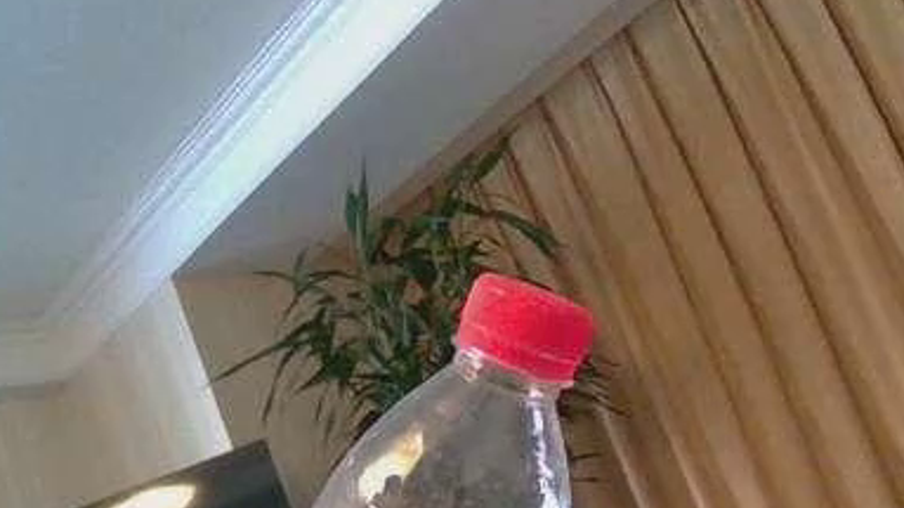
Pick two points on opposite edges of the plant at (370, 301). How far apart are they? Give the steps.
Actual size ≈ 99.0 cm
Opposite edges: (265, 407), (485, 187)
Apparent size = √((485 - 265)² + (407 - 187)²) = 311 px
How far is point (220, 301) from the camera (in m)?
2.942
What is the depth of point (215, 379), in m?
2.565
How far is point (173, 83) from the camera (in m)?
2.230
